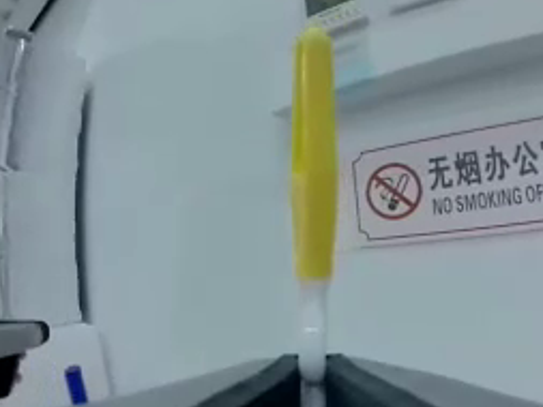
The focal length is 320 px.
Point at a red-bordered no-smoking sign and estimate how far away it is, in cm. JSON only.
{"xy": [391, 191], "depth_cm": 37.0}
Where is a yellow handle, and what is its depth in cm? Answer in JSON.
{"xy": [312, 123], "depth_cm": 10.9}
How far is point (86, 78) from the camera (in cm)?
78.7
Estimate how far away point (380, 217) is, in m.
0.373
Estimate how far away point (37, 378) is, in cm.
47.1
